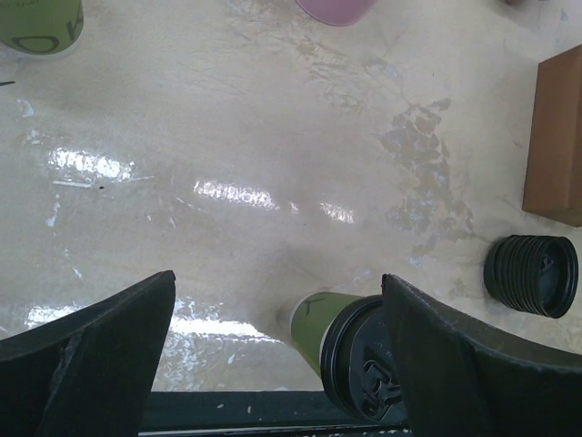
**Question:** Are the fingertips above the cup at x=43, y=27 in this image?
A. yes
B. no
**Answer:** B

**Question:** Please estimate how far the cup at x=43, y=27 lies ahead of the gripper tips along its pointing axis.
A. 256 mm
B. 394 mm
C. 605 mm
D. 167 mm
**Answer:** D

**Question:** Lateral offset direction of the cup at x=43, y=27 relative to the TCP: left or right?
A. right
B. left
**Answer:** B

